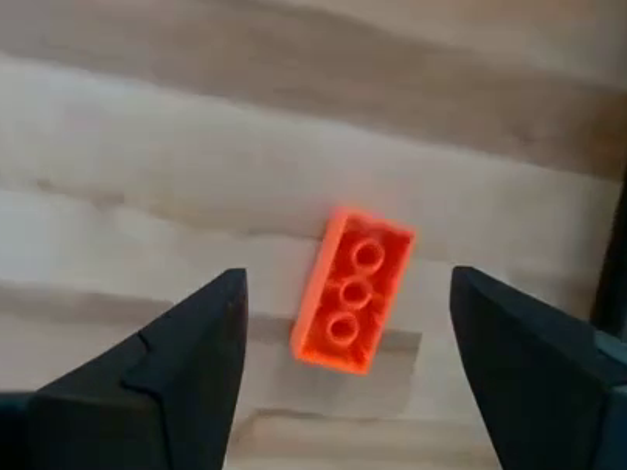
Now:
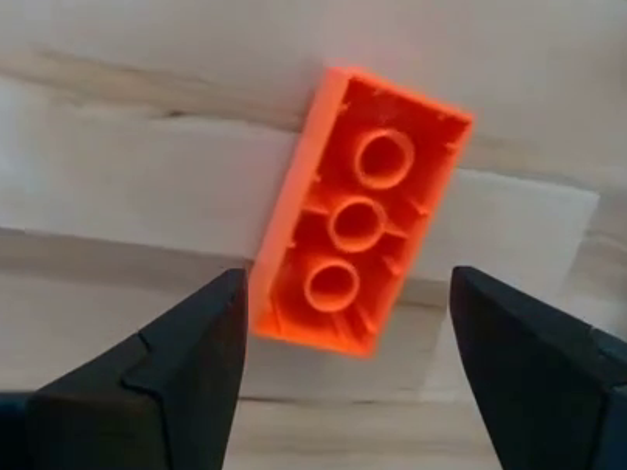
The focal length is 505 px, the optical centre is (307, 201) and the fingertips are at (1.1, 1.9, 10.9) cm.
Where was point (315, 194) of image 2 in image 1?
[332, 277]
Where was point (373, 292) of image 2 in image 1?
[366, 335]
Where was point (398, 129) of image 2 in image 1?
[375, 240]
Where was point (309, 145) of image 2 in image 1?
[327, 249]
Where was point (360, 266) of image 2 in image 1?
[358, 318]
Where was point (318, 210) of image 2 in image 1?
[334, 285]
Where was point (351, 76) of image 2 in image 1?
[348, 213]
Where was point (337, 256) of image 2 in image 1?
[345, 312]
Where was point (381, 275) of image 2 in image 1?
[370, 324]
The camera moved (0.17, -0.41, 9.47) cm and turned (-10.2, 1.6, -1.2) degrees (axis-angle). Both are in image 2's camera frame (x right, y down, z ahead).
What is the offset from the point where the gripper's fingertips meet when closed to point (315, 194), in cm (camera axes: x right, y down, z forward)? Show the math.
Match in image 1: (332, 277)
Lens distortion: small
Without the rotation = (332, 277) rotated by (10.2, -1.6, 1.2) degrees = (317, 187)
Shift in y = 187 - 194 = -7 px, too small to triangulate
Depth ~ 12.0 cm
Right of the camera = (x - centre x) * depth / focal length = (315 - 307) * 12.0 / 505 = 0.2 cm
Down from the camera = (y - centre y) * depth / focal length = (194 - 201) * 12.0 / 505 = -0.2 cm
Offset = (right, down, depth) - fingertips = (0.2, -0.2, 12.0) - (1.1, 1.9, 10.9) = (-0.9, -2.1, 1.1) cm
Would closing now pinch that exact spot? no
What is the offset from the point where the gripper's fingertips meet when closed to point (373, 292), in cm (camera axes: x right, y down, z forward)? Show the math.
Match in image 1: (366, 335)
Lens distortion: small
Without the rotation = (366, 335) rotated by (10.2, -1.6, 1.2) degrees = (348, 243)
Shift in y = 243 - 292 = -49 px
Pixels from centre = 243 - 201 = 42 px
Depth = (focal length * move down - pixels from centre * move ahead) / shift = (505 * (-0.41) - 42 * 9.47) / (-49) = (-207.05 - 397.74) / (-49) = -604.79 / (-49) = 12.3 cm
Right of the camera = (x - centre x) * depth / focal length = (373 - 307) * 12.3 / 505 = 1.6 cm
Down from the camera = (y - centre y) * depth / focal length = (292 - 201) * 12.3 / 505 = 2.2 cm
Offset = (right, down, depth) - fingertips = (1.6, 2.2, 12.3) - (1.1, 1.9, 10.9) = (0.5, 0.3, 1.4) cm
Would closing now pinch that exact spot? maybe
